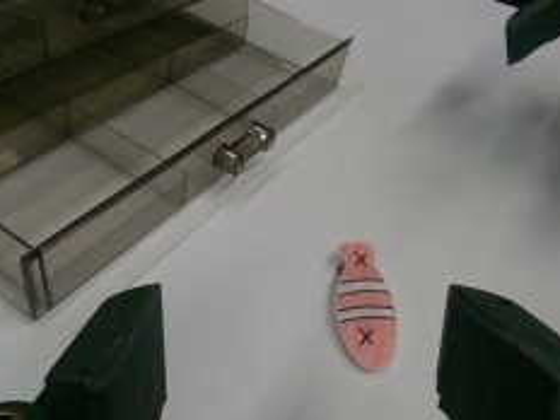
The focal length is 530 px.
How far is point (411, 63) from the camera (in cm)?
34.7
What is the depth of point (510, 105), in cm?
33.2
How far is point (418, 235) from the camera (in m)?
0.237
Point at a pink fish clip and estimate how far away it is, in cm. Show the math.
Pixel: (365, 319)
Endpoints: (336, 305), (392, 305)
Apparent size = 392 − 336 = 56 px
Real size ≈ 2.2 cm
Distance = focal length × real size ÷ apparent size = 530 × 2.2 ÷ 56 = 20.8 cm
